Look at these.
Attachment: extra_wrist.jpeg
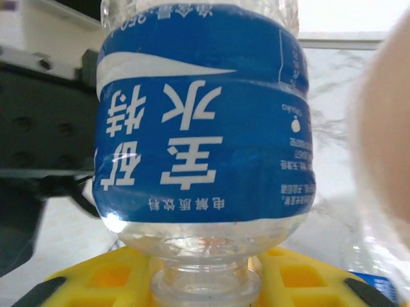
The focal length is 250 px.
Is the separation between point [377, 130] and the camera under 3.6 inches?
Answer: Nope.
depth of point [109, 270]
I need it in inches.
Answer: Its depth is about 2.8 inches.
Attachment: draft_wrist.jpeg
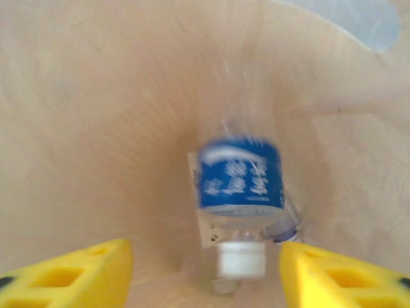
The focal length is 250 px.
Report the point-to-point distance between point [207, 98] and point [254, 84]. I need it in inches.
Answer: About 2.4 inches.
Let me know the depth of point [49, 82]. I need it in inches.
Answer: About 6.9 inches.
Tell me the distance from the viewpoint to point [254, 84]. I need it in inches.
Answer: I'd say 9.9 inches.
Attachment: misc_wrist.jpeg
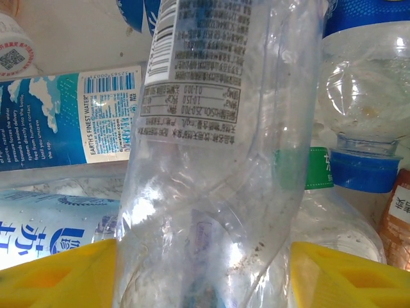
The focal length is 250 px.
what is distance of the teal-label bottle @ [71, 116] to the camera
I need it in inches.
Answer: Estimated at 4.2 inches.
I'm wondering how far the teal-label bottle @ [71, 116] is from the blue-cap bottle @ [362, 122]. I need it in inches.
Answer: My estimate is 5.1 inches.
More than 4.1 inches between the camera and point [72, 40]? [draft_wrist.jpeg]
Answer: Yep.
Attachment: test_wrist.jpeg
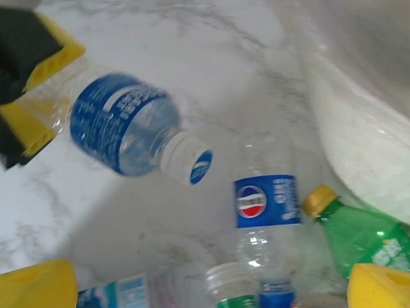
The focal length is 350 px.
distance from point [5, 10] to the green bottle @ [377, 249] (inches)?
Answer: About 11.9 inches.
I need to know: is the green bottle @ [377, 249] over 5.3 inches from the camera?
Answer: Yep.
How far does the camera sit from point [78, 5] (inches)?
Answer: Approximately 20.8 inches.
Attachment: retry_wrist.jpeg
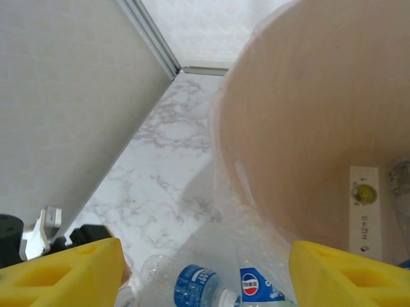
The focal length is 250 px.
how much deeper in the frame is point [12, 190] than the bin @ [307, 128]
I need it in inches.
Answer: Roughly 10.0 inches farther from the camera.
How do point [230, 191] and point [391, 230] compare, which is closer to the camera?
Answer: Point [230, 191] is nearer the lens.
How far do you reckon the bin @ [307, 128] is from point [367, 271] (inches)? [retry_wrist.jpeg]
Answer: I get 10.0 inches.
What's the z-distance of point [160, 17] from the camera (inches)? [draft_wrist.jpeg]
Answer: Roughly 7.3 inches.
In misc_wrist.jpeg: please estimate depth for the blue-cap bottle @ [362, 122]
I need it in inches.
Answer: 4.6 inches or so.
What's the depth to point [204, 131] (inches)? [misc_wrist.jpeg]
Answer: It's about 3.2 inches away.
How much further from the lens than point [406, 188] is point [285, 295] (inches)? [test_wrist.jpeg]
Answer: By about 4.4 inches.
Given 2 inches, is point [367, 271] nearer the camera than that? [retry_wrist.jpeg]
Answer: Nope.
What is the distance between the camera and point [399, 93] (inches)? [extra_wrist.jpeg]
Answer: It's about 6.9 inches away.
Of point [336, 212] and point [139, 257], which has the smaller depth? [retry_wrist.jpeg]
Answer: Point [336, 212], I think.
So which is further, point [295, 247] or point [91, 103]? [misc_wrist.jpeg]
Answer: The farther one is point [91, 103].
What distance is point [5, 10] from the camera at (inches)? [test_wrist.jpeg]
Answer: Close to 8.7 inches.
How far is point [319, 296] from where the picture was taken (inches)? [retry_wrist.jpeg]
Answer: 2.8 inches.
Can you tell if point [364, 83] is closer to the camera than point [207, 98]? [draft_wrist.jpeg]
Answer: Yep.
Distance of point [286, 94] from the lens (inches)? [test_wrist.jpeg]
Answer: 14.6 inches.
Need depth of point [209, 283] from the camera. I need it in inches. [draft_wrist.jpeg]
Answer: Point [209, 283] sits about 11.8 inches away.
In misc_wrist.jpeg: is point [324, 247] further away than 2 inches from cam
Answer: Yep.
